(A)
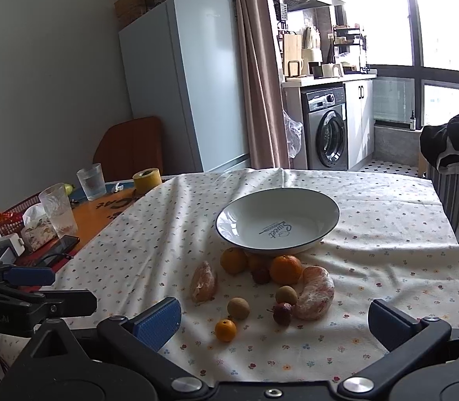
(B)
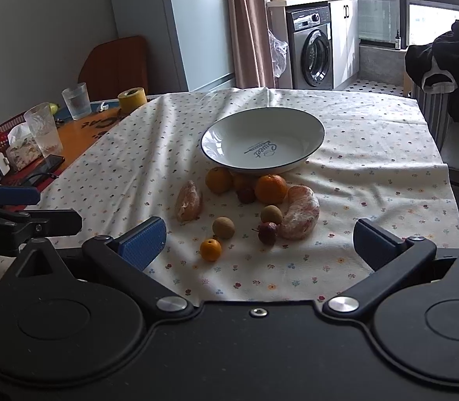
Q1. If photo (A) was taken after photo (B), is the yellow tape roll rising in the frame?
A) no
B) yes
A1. A)

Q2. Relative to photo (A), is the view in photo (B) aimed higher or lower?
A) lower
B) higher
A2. A)

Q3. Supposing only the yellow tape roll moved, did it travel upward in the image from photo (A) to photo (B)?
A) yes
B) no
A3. A)

